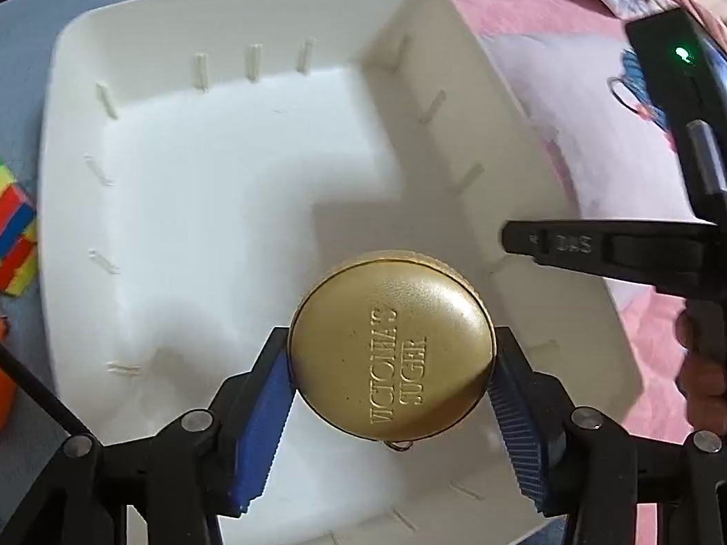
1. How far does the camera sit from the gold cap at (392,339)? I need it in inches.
4.1 inches
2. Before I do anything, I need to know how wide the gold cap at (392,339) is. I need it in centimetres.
5.3 centimetres
